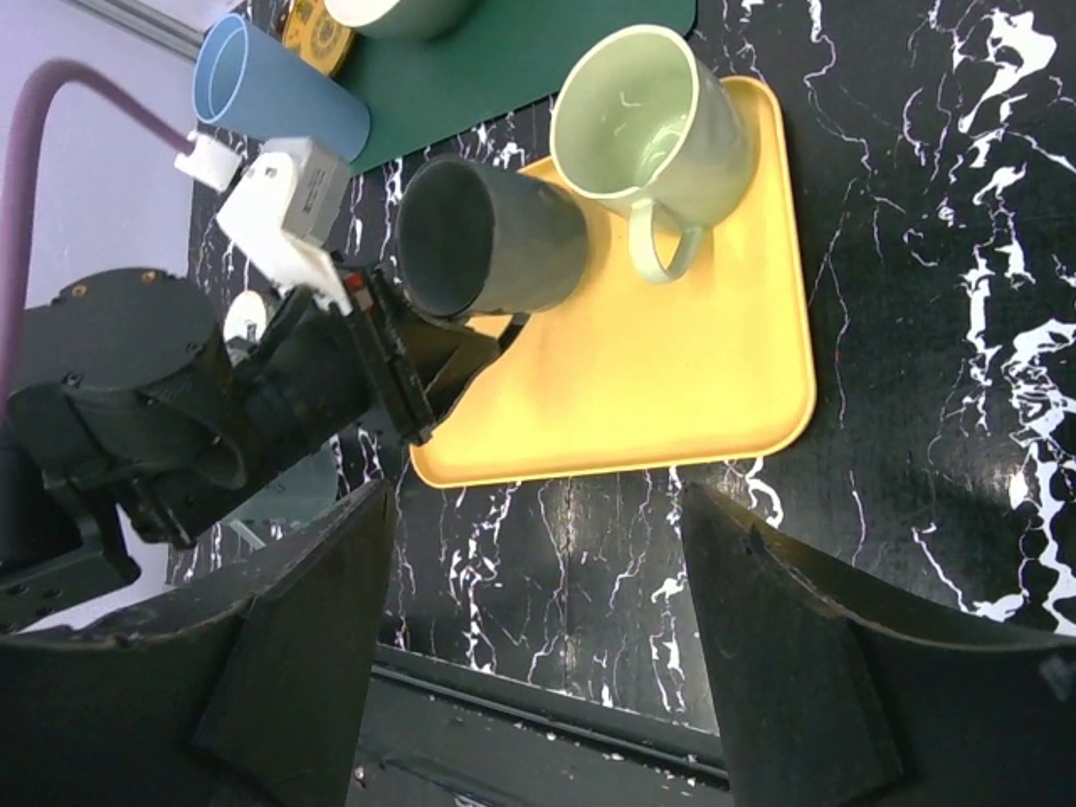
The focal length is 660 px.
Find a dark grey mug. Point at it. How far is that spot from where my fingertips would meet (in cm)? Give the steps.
Where the fingertips would meet: at (536, 496), depth ≈ 14.9 cm
Dark grey mug: at (522, 256), depth ≈ 36.3 cm
Ahead = object depth − fingertip depth = 36.3 − 14.9 = 21.4 cm
Right of the fingertips ≈ -1.1 cm
Down from the fingertips ≈ -10.4 cm
Total distance = √(ahead² + right² + down²) = √(21.4² + (-1.1)² + (-10.4)²) = 23.8 cm
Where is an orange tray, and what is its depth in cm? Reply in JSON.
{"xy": [632, 377], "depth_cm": 41.3}
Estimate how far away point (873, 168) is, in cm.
33.9
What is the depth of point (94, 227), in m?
0.764
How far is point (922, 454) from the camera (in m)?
0.316
